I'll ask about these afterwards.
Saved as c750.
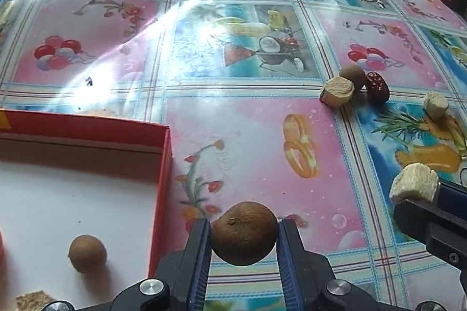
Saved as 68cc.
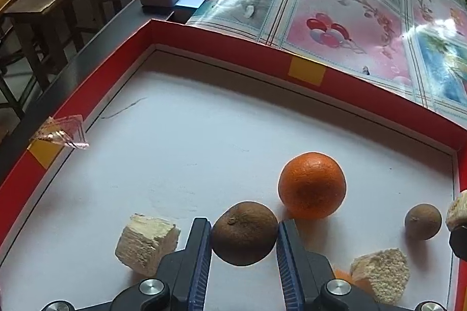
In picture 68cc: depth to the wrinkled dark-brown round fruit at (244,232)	0.112 meters
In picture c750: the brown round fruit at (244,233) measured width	0.027 meters
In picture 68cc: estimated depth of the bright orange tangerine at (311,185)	0.146 meters
